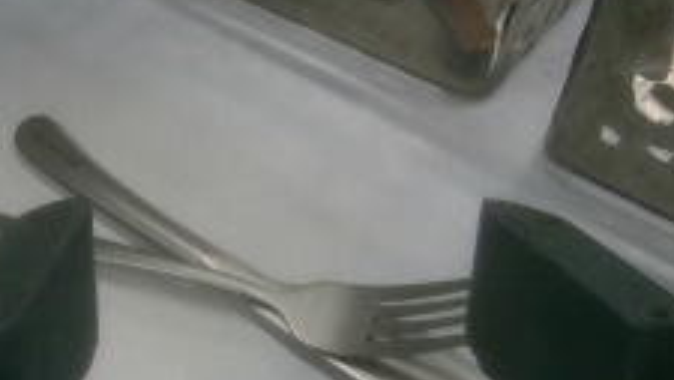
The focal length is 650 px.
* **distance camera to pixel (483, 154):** 23.5 cm
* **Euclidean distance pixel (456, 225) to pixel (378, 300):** 3.9 cm
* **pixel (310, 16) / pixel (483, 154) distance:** 9.0 cm
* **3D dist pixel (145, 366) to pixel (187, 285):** 2.9 cm
